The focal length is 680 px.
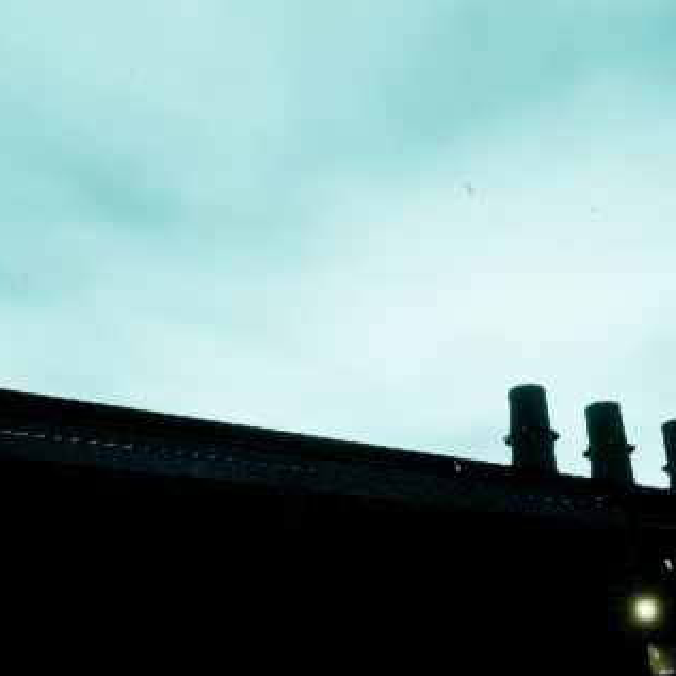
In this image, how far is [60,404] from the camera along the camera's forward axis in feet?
64.3

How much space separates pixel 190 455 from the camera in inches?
139

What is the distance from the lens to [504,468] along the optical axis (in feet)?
80.8

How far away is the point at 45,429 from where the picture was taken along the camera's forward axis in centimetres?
338

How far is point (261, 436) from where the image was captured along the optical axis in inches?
845

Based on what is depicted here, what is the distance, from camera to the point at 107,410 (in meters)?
20.0
